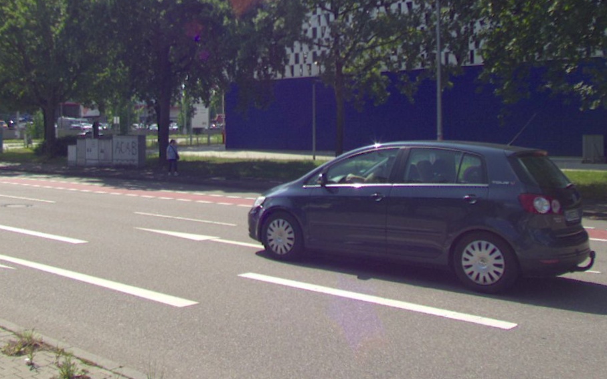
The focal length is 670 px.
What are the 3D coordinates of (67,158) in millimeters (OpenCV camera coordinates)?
(-15239, -1854, 41559)

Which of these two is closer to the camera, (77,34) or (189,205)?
(189,205)

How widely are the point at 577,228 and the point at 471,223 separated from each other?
978mm

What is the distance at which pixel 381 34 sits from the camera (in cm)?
2261

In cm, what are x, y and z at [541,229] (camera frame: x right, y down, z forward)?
(223, 35, 681)

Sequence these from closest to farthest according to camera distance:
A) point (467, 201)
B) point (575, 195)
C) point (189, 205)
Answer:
point (575, 195) → point (467, 201) → point (189, 205)

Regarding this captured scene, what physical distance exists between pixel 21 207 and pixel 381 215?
401 inches

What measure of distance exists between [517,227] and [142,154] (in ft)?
88.2

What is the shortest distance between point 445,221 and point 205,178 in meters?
20.8

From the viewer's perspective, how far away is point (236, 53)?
27199 millimetres

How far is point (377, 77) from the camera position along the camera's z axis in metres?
28.2

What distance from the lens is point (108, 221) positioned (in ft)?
40.5

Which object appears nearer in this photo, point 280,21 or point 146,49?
point 280,21

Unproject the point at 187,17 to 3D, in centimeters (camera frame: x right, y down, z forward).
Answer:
(-462, -666, 2574)

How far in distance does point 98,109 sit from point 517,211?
5838 centimetres

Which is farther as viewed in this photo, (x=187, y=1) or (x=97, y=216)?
(x=187, y=1)

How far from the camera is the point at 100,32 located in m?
26.2

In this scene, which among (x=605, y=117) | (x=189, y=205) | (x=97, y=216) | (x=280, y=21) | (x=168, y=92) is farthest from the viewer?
(x=605, y=117)

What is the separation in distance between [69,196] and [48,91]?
874 inches

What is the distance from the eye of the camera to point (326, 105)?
140 ft

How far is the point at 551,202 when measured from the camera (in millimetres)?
6767

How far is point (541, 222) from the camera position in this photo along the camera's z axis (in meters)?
6.85

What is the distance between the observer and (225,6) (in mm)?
24913
